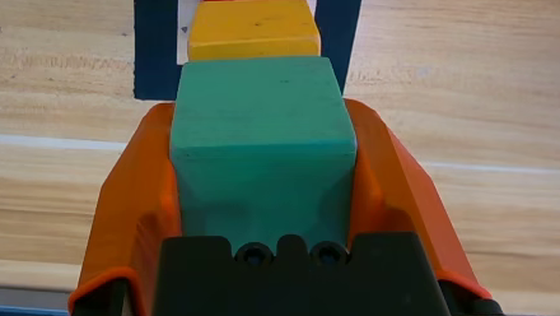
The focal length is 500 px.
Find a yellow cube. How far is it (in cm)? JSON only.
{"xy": [276, 24], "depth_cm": 15.6}
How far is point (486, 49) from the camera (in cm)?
23.2
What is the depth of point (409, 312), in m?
0.068
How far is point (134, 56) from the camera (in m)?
0.239
